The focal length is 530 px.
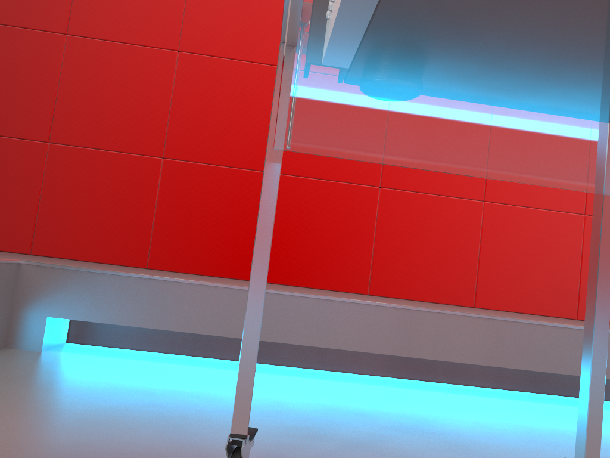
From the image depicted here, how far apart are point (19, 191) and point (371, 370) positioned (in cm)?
169

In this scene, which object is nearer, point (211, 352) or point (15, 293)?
point (15, 293)

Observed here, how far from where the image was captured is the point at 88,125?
236cm

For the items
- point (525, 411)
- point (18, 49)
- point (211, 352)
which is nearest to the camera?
point (525, 411)

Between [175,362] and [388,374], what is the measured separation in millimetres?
707

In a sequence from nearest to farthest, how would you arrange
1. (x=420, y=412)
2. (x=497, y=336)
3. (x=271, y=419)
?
(x=271, y=419), (x=420, y=412), (x=497, y=336)

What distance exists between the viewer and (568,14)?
30 centimetres

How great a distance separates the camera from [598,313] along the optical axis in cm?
80

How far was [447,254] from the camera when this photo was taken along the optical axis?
245 cm

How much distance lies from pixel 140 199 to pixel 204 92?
22.4 inches

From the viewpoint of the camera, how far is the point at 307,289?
85.0 inches

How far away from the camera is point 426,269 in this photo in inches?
96.1

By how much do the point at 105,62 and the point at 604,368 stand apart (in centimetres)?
230

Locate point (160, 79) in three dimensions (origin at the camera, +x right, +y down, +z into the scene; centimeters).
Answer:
(-66, -68, 240)

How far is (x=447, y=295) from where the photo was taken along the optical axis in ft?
8.00

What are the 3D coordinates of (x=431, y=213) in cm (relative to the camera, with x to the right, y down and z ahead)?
(59, -7, 246)

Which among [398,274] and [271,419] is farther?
[398,274]

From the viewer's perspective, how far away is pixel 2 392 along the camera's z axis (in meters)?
1.07

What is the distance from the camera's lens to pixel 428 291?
2434mm

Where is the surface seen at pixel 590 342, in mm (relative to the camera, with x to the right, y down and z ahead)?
(435, 172, 805)

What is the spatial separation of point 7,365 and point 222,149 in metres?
1.35

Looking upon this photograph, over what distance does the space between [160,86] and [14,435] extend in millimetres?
1847

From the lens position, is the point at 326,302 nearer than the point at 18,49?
Yes
